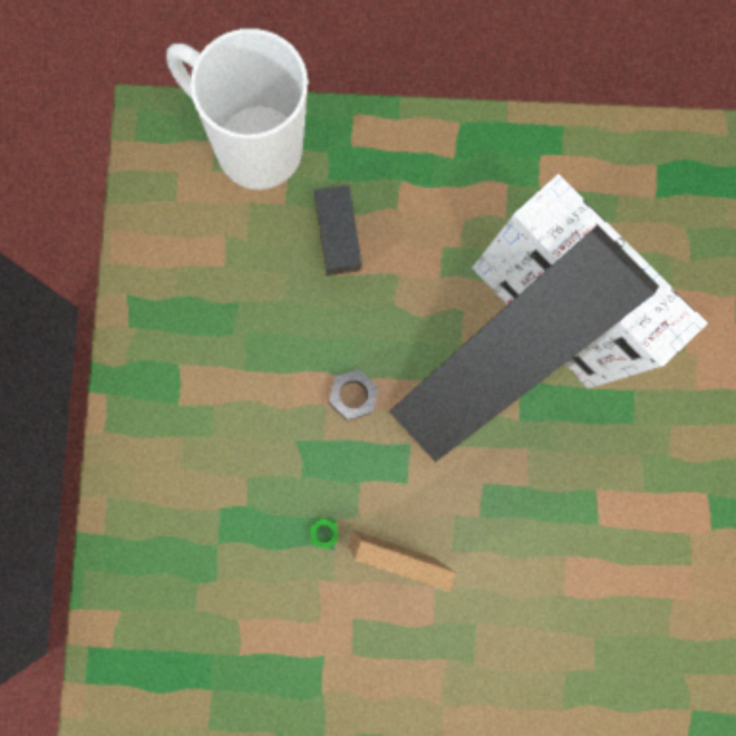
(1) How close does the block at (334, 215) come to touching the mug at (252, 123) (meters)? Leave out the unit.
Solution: 0.025
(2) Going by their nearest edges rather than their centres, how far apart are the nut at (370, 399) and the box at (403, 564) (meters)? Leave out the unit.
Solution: 0.079
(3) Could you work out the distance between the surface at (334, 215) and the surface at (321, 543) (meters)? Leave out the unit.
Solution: 0.238
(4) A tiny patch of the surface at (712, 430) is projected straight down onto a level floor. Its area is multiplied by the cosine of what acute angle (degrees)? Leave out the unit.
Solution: 0
